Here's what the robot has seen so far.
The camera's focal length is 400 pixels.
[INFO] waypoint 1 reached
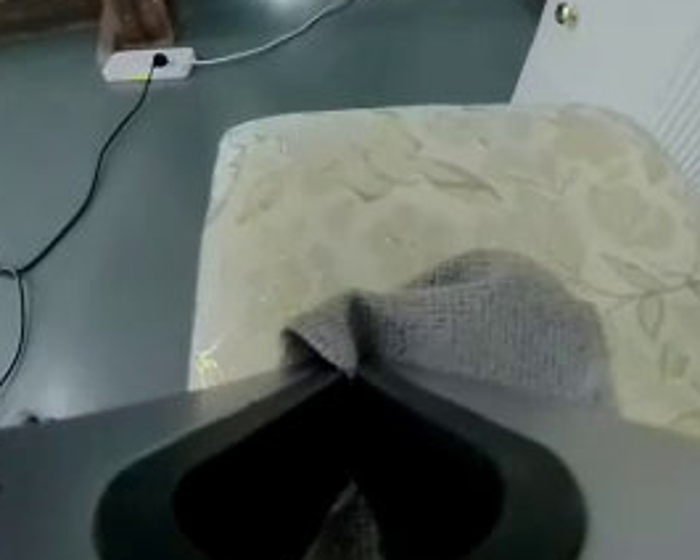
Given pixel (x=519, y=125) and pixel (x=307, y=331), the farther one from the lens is pixel (x=519, y=125).
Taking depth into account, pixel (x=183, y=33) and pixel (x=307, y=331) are 1.112 m apart.
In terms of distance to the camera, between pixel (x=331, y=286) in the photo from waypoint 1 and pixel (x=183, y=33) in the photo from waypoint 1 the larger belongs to pixel (x=183, y=33) in the photo from waypoint 1.
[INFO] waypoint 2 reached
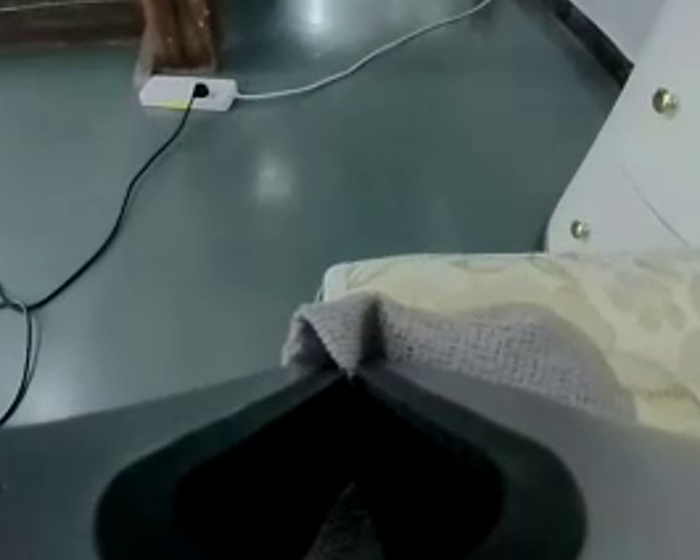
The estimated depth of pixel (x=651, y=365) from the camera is 0.123 m.
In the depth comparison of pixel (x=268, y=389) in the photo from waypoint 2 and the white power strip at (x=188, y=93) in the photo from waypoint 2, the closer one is pixel (x=268, y=389) in the photo from waypoint 2.
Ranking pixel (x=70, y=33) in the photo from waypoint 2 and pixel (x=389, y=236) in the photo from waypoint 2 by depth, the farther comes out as pixel (x=70, y=33) in the photo from waypoint 2.
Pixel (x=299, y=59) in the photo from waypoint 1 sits 0.851 m from the camera.
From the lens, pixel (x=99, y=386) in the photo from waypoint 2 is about 0.513 m away.
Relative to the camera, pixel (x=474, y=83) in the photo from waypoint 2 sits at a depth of 0.936 m.
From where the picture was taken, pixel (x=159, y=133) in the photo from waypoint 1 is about 0.723 m away.
